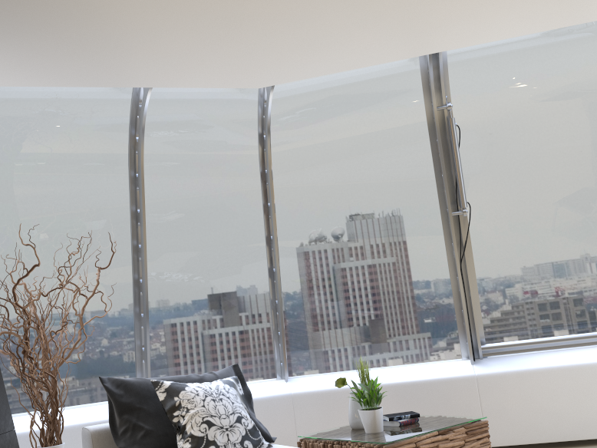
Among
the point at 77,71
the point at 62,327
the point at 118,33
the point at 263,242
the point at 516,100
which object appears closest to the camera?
the point at 118,33

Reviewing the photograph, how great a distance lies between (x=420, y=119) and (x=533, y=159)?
100 cm

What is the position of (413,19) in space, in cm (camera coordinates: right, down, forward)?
(70, -124, 416)

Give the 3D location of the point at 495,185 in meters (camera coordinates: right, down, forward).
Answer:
(1.68, -0.33, 5.89)

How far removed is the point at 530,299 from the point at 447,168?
1.35 meters

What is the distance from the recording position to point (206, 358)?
6.11m

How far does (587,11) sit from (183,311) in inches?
153

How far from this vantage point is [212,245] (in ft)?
19.8

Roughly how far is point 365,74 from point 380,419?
2761 mm

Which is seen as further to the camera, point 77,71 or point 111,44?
point 77,71

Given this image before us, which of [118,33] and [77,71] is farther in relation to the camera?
[77,71]

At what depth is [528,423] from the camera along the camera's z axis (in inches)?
216

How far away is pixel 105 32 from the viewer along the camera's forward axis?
12.4 ft

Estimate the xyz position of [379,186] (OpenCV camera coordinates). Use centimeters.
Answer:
(71, -33, 603)

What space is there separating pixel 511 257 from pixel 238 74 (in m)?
2.91

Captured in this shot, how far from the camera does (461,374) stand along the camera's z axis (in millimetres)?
5647

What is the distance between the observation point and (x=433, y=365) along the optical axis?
5.94 metres

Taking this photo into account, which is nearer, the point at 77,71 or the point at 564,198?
the point at 77,71

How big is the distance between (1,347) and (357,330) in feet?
10.0

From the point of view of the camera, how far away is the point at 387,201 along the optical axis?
19.8 feet

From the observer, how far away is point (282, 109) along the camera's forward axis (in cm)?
591

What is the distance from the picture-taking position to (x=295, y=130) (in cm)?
601

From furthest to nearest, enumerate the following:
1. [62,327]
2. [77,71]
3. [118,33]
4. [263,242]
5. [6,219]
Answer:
1. [263,242]
2. [6,219]
3. [62,327]
4. [77,71]
5. [118,33]
